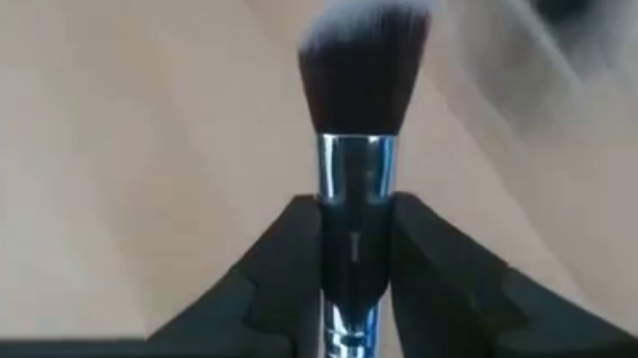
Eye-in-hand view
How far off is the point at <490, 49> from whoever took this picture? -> I'd say 211mm.
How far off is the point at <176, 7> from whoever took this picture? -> I'd say 234mm.
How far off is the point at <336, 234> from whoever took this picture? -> I'd say 93mm.
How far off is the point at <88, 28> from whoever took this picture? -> I'd say 239mm.
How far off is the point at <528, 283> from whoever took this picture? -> I'd say 71mm.
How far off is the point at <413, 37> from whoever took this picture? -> I'd say 88mm.
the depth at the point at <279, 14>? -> The point at <279, 14> sits about 226mm away.
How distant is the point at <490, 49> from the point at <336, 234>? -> Somewhere around 146mm.
